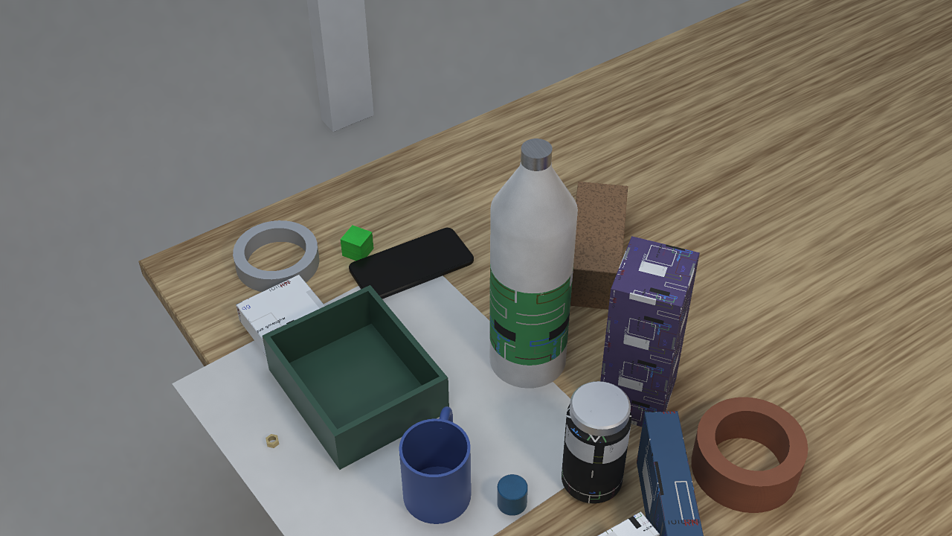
Operator: Can you tell how far the nut seen at (272, 438) is from the camera?
Robot: Approximately 4.1 ft
Operator: Between the nut seen at (272, 438) and the cylinder seen at (512, 494), what's the distance?
Robot: Approximately 0.9 ft
Operator: Depth to the cylinder seen at (512, 494), please.
Robot: Approximately 3.8 ft
Operator: Does pixel (945, 449) lie beyond 1.8 ft of the camera?
Robot: Yes
Operator: Distance of the phone seen at (412, 263) from the lens?
Robot: Approximately 4.7 ft
Operator: Which one is less deep in the scene, pixel (602, 192) or pixel (521, 269)?
Robot: Pixel (521, 269)
Operator: Q: distance between the bin seen at (355, 375) and pixel (945, 449)?
Robot: Approximately 2.1 ft
Operator: depth from camera for the bin seen at (355, 375)
Robot: Approximately 4.3 ft
